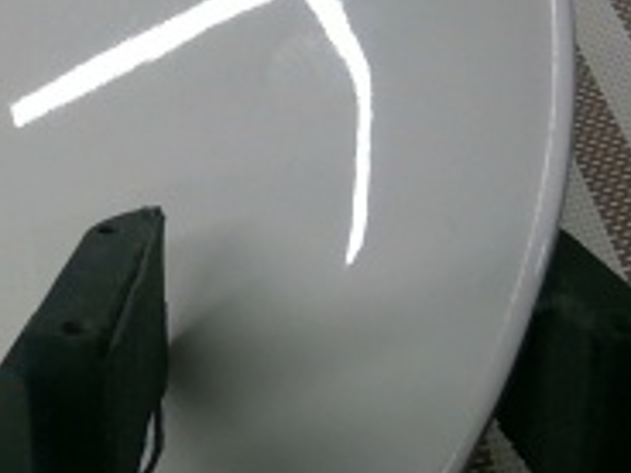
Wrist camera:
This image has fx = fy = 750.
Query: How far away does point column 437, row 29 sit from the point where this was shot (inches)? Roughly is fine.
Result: Close to 3 in.
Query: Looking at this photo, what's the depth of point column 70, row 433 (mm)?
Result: I'd say 68 mm.
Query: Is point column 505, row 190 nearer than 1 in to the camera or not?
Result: No.
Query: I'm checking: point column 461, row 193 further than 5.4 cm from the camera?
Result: Yes.
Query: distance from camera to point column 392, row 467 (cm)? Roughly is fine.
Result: 7 cm.
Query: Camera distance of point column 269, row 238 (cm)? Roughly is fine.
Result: Roughly 9 cm from the viewpoint.
